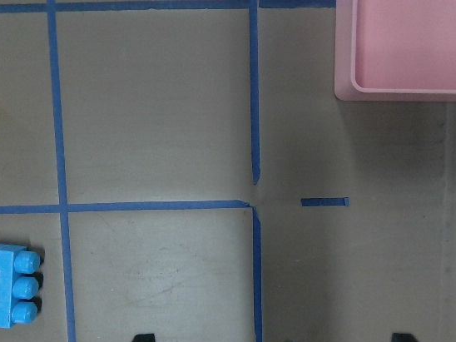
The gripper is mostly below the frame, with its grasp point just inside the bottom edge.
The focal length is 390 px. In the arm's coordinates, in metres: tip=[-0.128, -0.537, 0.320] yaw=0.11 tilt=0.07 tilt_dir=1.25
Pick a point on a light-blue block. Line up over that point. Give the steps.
Light-blue block: at (7, 285)
Where the gripper would land: (250, 233)
Offset right in the picture ≈ -0.291 m
Offset up in the picture ≈ -0.052 m
Picture right, in the arm's axes = (cos(yaw), sin(yaw)) = (cos(0.11), sin(0.11)) = (0.994, 0.110)
Picture up, in the arm's axes = (-sin(yaw), cos(yaw)) = (-0.110, 0.994)
Move = offset right · picture right + offset up · picture up = -0.291 · (0.994, 0.110) + (-0.052) · (-0.110, 0.994) = (-0.284, -0.084) m
Goal = tip + move = (-0.128, -0.537) + (-0.284, -0.084) = (-0.412, -0.621) m
Distance to move = √((-0.284)² + (-0.084)²) = 0.296 m
Lined up before the move (within 0.02 m)? 0.296 ≥ 0.02, so no
